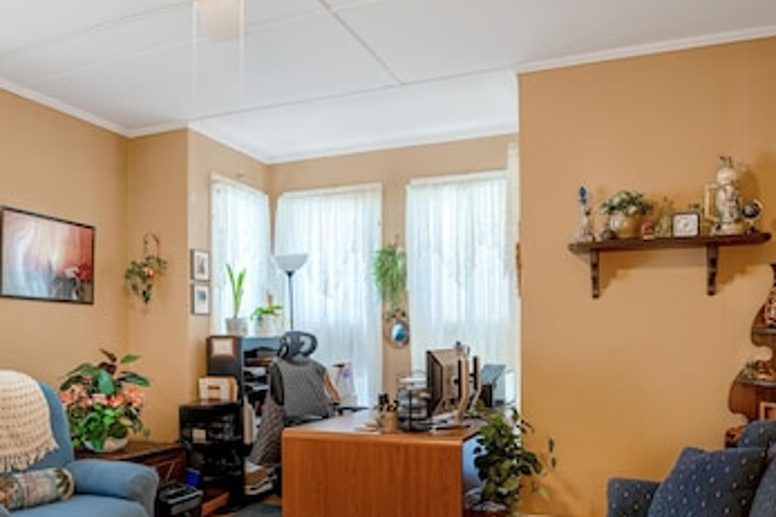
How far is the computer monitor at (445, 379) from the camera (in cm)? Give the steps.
Opposite edges: (456, 343), (455, 411)
Real size: about 34.9 cm
Size in pixels = sqrt((456 - 455)^2 + (411 - 343)^2) = 68 px
Focal length: about 690 px
Depth = focal length * real size / size in pixels = 690 * 34.9 / 68 = 354.1 cm
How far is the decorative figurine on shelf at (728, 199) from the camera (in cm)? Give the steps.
Opposite edges: (722, 155), (728, 233)
Real size: about 38.4 cm
Size in pixels = sqrt((728 - 722)^2 + (233 - 155)^2) = 78 px
Depth = focal length * real size / size in pixels = 690 * 38.4 / 78 = 339.7 cm
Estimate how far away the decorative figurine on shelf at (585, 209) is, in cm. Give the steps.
Opposite edges: (585, 185), (585, 241)
Real size: about 30.6 cm
Size in pixels = 241 - 185 = 56 px
Depth = focal length * real size / size in pixels = 690 * 30.6 / 56 = 377.0 cm
